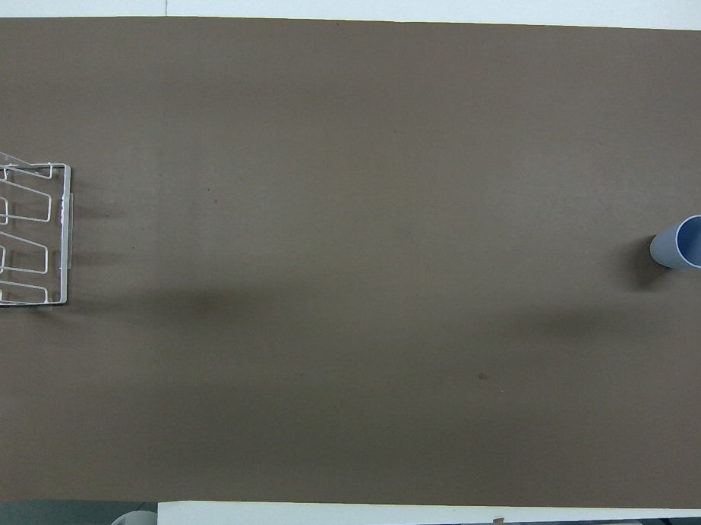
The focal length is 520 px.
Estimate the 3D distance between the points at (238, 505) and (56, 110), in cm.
72.3
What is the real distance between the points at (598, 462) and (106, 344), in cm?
81.0
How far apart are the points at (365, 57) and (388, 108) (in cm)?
9.8
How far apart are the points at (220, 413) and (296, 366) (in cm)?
14.2
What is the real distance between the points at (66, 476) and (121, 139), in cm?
54.8
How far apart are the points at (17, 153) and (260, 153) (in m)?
0.400
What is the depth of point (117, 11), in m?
0.887
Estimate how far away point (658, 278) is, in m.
0.848
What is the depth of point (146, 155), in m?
0.858
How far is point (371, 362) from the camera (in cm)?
84.0
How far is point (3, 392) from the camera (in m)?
0.823
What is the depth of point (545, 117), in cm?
87.7
